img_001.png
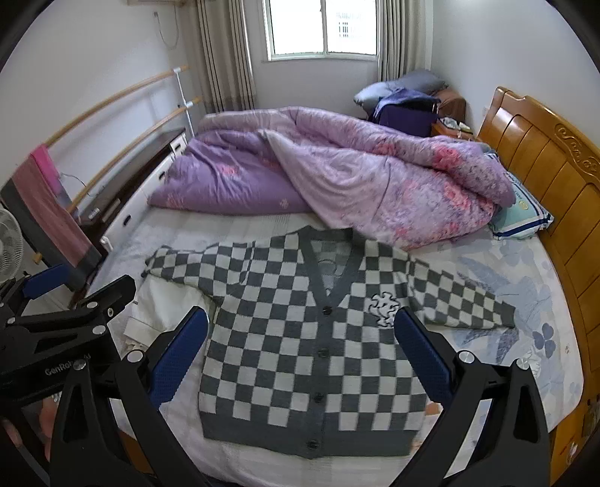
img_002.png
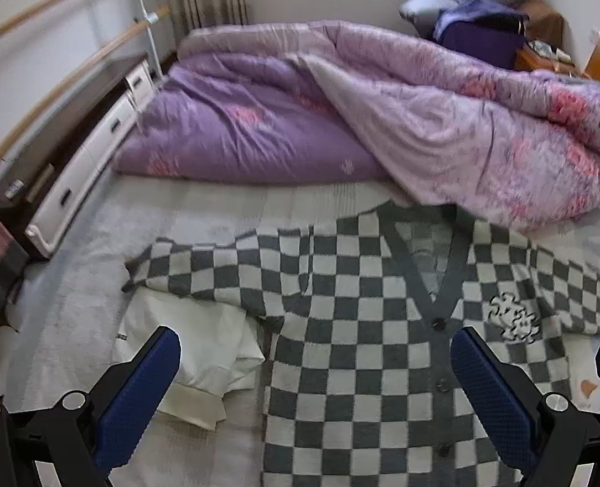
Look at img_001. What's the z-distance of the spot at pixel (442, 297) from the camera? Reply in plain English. By my estimate, the spot at pixel (442, 297) is 59.5 cm from the camera.
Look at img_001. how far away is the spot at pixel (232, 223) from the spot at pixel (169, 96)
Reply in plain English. The actual distance between the spot at pixel (169, 96) and the spot at pixel (232, 223) is close to 248.9 cm.
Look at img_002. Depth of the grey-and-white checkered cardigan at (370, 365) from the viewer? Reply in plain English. From where the picture was taken, the grey-and-white checkered cardigan at (370, 365) is about 54.8 cm away.
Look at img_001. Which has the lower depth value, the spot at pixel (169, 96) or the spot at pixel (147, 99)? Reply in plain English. Between the spot at pixel (147, 99) and the spot at pixel (169, 96), the nearer to the camera turns out to be the spot at pixel (147, 99).
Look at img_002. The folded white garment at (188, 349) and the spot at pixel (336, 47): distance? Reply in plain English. From the folded white garment at (188, 349) to the spot at pixel (336, 47) it is 116.9 cm.
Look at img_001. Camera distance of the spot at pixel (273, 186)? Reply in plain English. Relative to the camera, the spot at pixel (273, 186) sits at a depth of 89.3 cm.
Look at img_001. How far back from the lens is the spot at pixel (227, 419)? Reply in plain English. The spot at pixel (227, 419) has a depth from the camera of 41.2 cm.
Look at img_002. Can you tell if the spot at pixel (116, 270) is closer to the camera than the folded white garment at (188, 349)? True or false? False.
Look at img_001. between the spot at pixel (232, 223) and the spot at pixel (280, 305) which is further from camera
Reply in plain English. In terms of distance to the camera, between the spot at pixel (232, 223) and the spot at pixel (280, 305) the larger belongs to the spot at pixel (232, 223).
